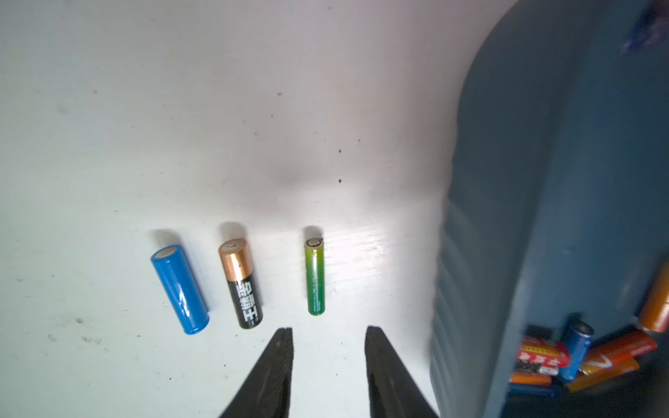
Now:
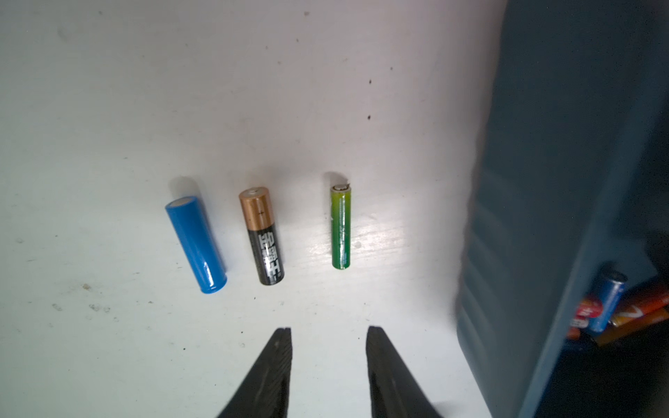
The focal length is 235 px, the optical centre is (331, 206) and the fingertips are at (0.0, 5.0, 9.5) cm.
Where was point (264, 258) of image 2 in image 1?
[242, 305]
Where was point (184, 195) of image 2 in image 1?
[169, 244]
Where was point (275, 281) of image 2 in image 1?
[252, 325]
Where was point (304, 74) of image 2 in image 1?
[278, 143]
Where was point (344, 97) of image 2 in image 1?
[316, 163]
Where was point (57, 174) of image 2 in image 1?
[53, 223]
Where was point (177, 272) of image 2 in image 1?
[163, 310]
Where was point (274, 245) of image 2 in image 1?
[252, 293]
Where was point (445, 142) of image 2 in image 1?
[412, 203]
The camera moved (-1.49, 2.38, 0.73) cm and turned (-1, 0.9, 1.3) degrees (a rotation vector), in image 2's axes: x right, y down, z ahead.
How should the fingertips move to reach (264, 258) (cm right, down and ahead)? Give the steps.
Same point in image 1: (242, 305)
Lens distortion: small
Corrected for the turn = (242, 305) rotated by (1, -0.9, -1.3) degrees = (241, 303)
Parallax in y = 303 − 258 = 45 px
Pixels from centre = 303 − 206 = 97 px
Depth = (focal length × move down − pixels from centre × move ahead) ÷ parallax = (235 × 2.38 − 97 × 0.73) ÷ 45 = (559.3 − 70.81) ÷ 45 = 488.49 ÷ 45 = 10.9 cm
Right of the camera = (x − centre x) × depth ÷ focal length = (264 − 331) × 10.9 ÷ 235 = -3.1 cm
Down from the camera = (y − centre y) × depth ÷ focal length = (258 − 206) × 10.9 ÷ 235 = 2.4 cm
From the fingertips = (right, down, depth) − fingertips = (-3.1, 2.4, 10.9) − (0.0, 5.0, 9.5) = (-3.1, -2.6, 1.4) cm
Would the fingertips close on that exact spot? no
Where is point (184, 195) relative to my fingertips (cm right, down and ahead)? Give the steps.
Same point in image 1: (169, 244)
Lens distortion: small
Corrected for the turn = (169, 244) rotated by (1, -0.9, -1.3) degrees = (165, 244)
Parallax in y = 244 − 195 = 49 px
Pixels from centre = 244 − 206 = 38 px
Depth = (focal length × move down − pixels from centre × move ahead) ÷ parallax = (235 × 2.38 − 38 × 0.73) ÷ 49 = (559.3 − 27.74) ÷ 49 = 531.56 ÷ 49 = 10.8 cm
Right of the camera = (x − centre x) × depth ÷ focal length = (184 − 331) × 10.8 ÷ 235 = -6.8 cm
Down from the camera = (y − centre y) × depth ÷ focal length = (195 − 206) × 10.8 ÷ 235 = -0.5 cm
From the fingertips = (right, down, depth) − fingertips = (-6.8, -0.5, 10.8) − (0.0, 5.0, 9.5) = (-6.8, -5.5, 1.3) cm
Would the fingertips close on that exact spot? no
